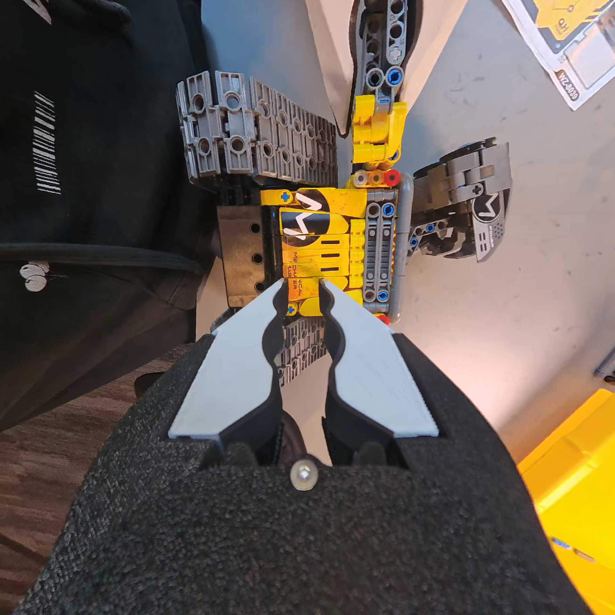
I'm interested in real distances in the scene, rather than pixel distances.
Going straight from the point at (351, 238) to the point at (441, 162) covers 8.6cm.
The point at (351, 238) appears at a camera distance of 14.4cm.
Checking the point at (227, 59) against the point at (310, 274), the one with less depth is the point at (310, 274).
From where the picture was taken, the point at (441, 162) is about 16.6cm away.
